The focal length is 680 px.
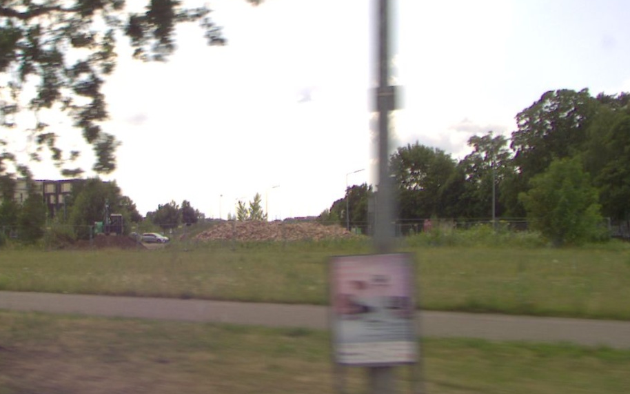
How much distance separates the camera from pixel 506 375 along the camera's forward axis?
23.6ft

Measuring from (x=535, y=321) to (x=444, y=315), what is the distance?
4.33 ft

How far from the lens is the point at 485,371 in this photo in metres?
7.33

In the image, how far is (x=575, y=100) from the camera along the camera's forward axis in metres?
76.2

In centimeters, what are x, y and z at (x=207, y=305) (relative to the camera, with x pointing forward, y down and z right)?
(1269, 198, -205)

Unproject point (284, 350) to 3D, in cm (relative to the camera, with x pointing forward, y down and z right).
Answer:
(823, 179, -39)

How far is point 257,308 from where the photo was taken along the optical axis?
12477 mm

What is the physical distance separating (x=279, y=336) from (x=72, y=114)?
4603 mm

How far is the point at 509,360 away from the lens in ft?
26.2

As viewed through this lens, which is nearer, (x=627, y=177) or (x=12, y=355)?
(x=12, y=355)

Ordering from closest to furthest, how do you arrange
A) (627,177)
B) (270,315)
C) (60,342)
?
1. (60,342)
2. (270,315)
3. (627,177)

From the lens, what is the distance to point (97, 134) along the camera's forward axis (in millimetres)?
10083

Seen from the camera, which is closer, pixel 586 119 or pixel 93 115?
pixel 93 115

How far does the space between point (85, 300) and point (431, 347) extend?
7.81 metres

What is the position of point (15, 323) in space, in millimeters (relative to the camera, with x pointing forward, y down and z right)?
(10113, 1945, -4773)

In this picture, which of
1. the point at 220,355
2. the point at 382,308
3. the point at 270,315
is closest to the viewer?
the point at 382,308

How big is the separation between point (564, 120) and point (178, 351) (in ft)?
241

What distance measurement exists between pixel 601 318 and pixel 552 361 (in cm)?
378

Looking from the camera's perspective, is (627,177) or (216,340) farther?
(627,177)

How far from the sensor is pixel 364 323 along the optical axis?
5692 millimetres

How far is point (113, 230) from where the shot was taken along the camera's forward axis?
56572 millimetres

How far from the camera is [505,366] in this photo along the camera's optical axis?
303 inches

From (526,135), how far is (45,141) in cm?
7076
